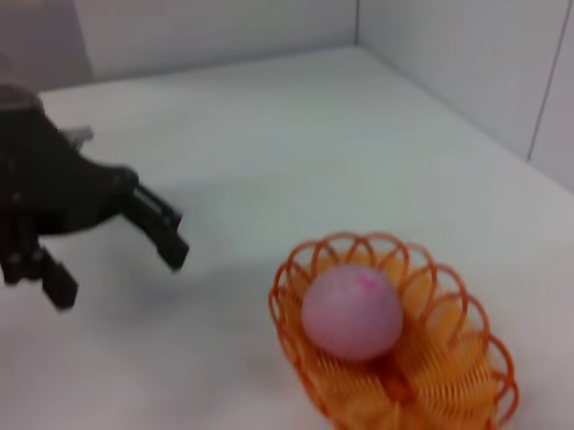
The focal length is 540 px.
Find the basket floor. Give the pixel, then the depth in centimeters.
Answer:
[430,377], 34.2 centimeters

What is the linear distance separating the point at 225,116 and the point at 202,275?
0.29m

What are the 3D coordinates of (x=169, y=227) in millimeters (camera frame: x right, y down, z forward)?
(-72, 6, 319)

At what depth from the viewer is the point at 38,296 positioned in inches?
16.61

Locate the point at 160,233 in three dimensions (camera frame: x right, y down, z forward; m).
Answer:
(-0.077, 0.010, 0.318)

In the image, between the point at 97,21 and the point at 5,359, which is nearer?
the point at 5,359

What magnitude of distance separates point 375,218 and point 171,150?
0.810 ft

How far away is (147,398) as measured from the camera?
0.34 meters

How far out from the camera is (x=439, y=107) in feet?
2.20

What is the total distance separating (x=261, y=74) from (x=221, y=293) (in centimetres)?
43.9

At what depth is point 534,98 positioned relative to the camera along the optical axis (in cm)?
52.9

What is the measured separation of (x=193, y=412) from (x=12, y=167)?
0.580 feet

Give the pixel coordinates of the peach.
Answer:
(350, 310)

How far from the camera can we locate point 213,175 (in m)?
0.56

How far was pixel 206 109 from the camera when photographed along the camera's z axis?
0.69 m

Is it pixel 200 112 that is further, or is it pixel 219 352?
pixel 200 112

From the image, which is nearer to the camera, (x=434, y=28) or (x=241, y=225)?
(x=241, y=225)

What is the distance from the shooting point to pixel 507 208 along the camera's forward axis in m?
0.50

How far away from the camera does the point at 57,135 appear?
1.057 ft
